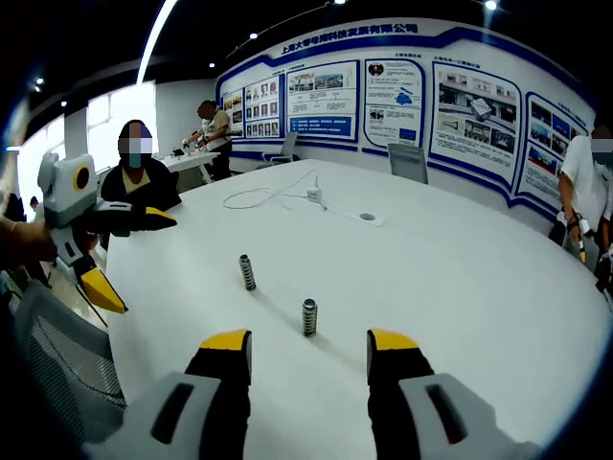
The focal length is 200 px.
> In this photo, does the spot at pixel 275,149 lie less than 4 ft from the point the shot was taken from?
(a) Yes (b) No
b
> In this photo, does the spot at pixel 404,81 lie less than 2.1 ft from the point the shot was taken from?
(a) No (b) Yes
a
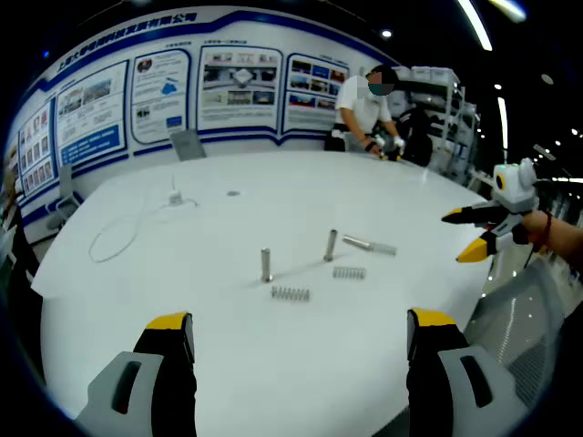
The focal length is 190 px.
> In this photo, does the spot at pixel 332,81 lie less than 5 ft from the point the shot was taken from?
(a) Yes (b) No
b
> In this photo, does the spot at pixel 390,203 lie less than 2.8 ft from the point the shot was taken from?
(a) Yes (b) No
a
